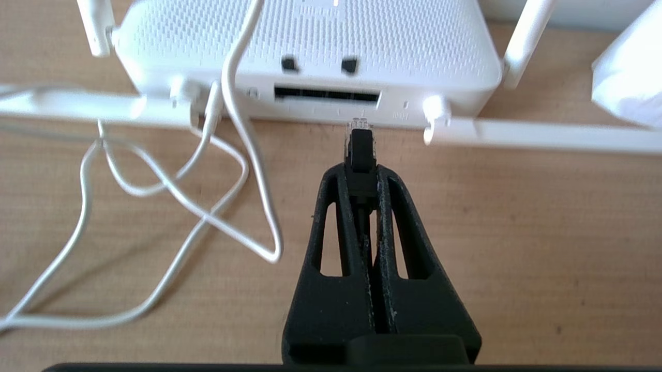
(1) Say the depth of the router at pixel x=310, y=46.
Solution: Depth: 17.3 centimetres.
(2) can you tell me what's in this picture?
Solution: a black gripper points toward a white router with several antennas, with a looping white cable on the left and a white object at the right edge.
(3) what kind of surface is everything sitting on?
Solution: it's a brown surface that looks like wood.
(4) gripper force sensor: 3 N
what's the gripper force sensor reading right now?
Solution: 3 N
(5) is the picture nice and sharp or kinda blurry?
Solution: a bit soft and blurry
